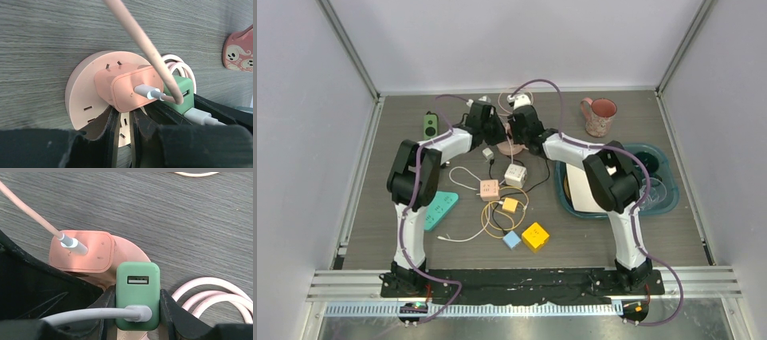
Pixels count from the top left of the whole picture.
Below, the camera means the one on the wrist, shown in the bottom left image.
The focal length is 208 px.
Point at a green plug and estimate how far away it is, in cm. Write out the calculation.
Position in the image: (138, 295)
Opposite edges: (115, 295), (160, 296)
Size in the image = sqrt((160 - 115)**2 + (296 - 295)**2) = 45 px
Real size ~ 2.6 cm
Distance = focal length * real size / size in the image = 208 * 2.6 / 45 = 12.0 cm
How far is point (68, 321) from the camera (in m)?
0.074
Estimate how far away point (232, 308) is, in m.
0.206
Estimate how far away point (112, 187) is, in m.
0.214
